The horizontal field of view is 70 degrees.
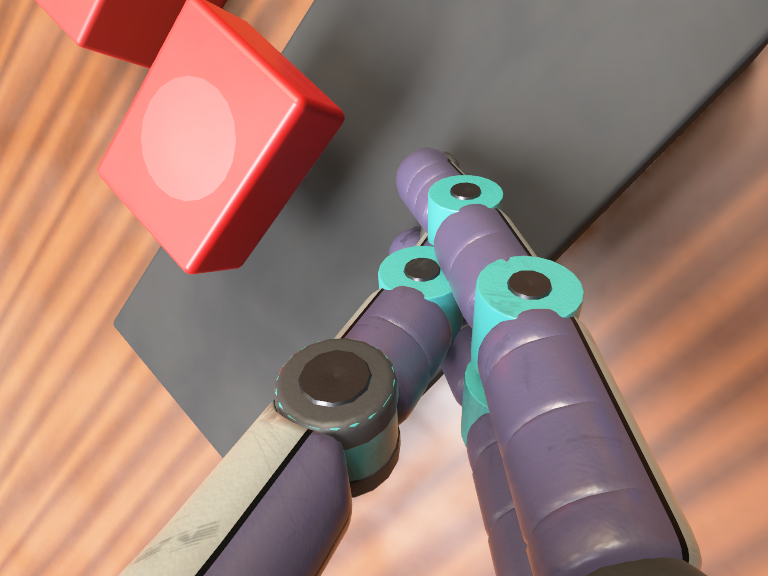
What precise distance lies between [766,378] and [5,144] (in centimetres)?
30.4

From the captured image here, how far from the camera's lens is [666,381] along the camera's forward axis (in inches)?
5.91

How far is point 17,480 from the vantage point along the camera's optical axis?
0.897 ft

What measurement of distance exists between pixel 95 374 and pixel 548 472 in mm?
236

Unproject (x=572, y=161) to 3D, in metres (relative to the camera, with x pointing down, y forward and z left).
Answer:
(-0.028, 0.121, -0.042)

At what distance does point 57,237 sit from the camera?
241mm

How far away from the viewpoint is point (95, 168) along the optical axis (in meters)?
0.227

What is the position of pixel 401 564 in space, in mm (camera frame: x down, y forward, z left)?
(96, 191, -6)

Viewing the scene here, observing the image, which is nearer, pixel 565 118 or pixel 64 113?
pixel 565 118

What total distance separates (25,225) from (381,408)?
244 millimetres

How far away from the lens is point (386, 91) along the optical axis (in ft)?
0.446

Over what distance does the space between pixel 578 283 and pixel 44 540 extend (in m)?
0.303

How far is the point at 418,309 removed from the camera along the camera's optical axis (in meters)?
0.088

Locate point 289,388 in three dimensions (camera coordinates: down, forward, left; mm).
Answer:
(14, 75, 13)

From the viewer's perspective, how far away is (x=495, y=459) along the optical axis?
0.079 meters

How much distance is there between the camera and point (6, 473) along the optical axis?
0.907 feet

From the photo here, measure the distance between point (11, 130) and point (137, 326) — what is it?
0.136 meters

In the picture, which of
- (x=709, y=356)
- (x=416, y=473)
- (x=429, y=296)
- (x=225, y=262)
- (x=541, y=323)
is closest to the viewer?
(x=541, y=323)

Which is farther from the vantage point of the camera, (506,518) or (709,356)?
(709,356)

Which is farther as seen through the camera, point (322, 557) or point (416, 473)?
point (416, 473)

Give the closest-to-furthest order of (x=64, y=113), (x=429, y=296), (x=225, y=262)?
1. (x=429, y=296)
2. (x=225, y=262)
3. (x=64, y=113)

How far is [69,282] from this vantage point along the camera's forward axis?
24.1cm

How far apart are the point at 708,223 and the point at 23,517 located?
1.068ft
